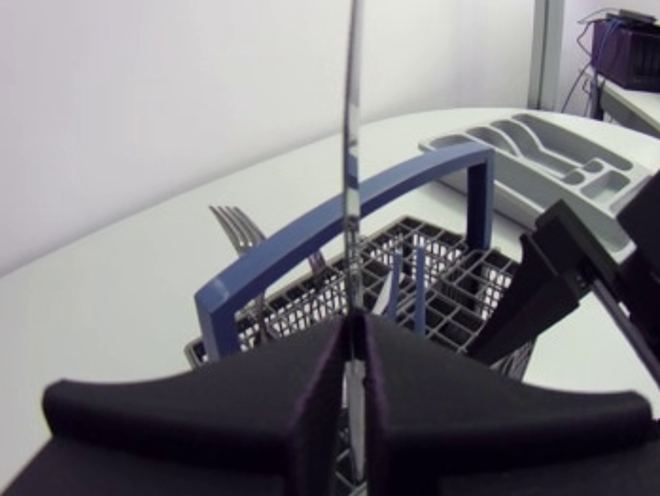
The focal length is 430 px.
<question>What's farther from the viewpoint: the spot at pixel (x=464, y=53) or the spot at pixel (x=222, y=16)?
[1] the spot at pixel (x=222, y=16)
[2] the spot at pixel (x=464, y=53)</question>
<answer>2</answer>
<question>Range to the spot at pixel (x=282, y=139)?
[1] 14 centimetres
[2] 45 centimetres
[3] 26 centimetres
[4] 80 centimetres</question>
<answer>4</answer>
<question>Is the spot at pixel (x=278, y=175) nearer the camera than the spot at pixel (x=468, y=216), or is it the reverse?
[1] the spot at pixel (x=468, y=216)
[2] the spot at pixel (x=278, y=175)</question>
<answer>1</answer>
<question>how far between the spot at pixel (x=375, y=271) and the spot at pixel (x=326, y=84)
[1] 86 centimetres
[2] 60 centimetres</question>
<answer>2</answer>
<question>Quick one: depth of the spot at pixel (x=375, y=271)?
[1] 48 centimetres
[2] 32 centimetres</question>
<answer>2</answer>
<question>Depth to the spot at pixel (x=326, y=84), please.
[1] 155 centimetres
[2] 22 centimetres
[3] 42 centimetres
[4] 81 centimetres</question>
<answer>4</answer>
